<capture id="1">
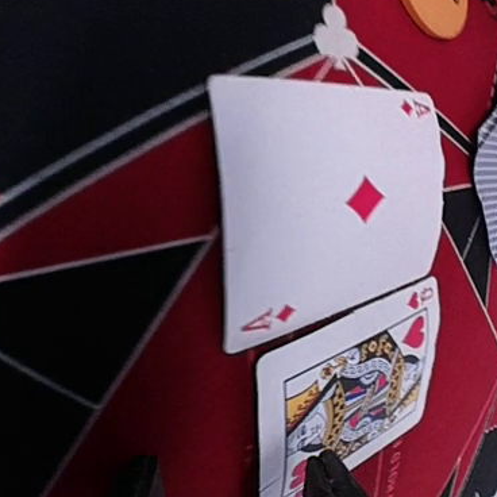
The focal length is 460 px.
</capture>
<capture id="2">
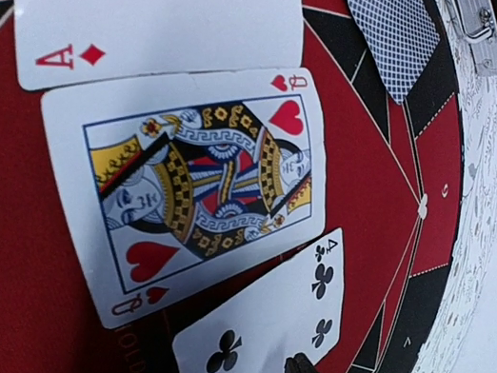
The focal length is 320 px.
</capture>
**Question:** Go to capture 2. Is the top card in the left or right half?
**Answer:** left

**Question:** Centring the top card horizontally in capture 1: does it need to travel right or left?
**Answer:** left

